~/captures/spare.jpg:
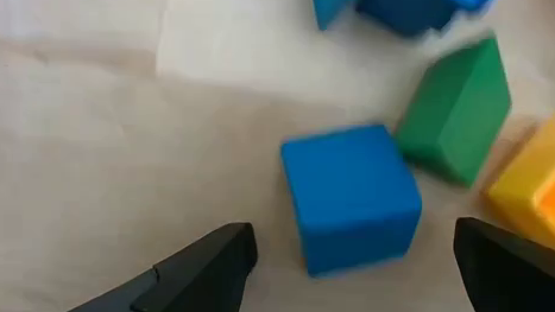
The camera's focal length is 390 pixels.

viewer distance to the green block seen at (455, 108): 0.09 m
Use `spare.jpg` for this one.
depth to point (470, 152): 0.09 m
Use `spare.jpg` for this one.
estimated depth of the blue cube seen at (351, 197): 0.10 m
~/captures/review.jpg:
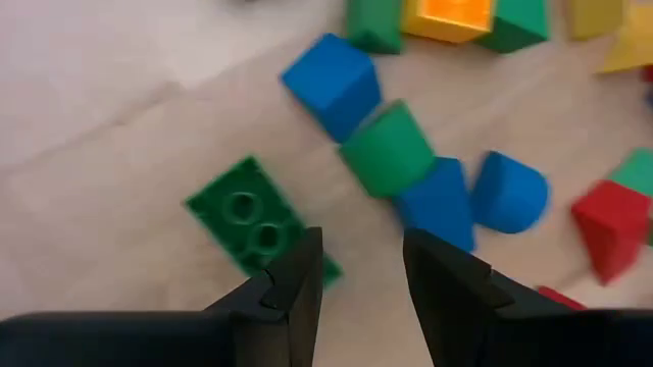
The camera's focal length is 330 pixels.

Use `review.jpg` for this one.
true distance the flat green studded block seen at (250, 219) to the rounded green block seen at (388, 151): 0.06 m
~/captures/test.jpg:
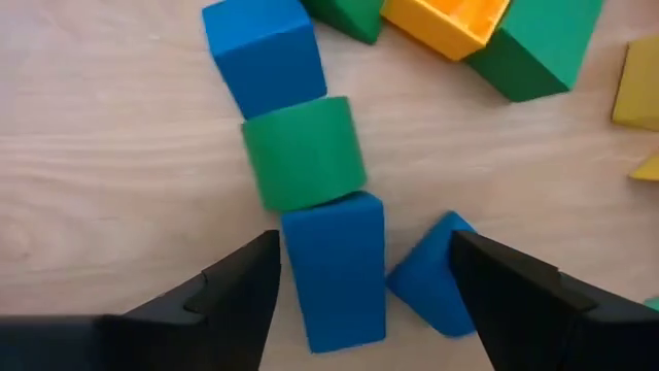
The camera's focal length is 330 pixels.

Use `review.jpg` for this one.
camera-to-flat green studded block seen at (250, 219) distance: 0.13 m
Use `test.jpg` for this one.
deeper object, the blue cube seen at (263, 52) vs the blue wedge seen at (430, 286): The blue wedge
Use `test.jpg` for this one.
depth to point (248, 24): 0.10 m
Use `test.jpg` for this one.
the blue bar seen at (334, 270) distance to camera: 0.11 m
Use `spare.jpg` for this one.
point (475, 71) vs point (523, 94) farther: Point (523, 94)
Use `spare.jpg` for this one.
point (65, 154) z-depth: 0.11 m
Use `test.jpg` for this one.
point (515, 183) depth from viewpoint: 0.13 m
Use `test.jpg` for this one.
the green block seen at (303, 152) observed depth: 0.10 m
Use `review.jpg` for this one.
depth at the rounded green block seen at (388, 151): 0.14 m
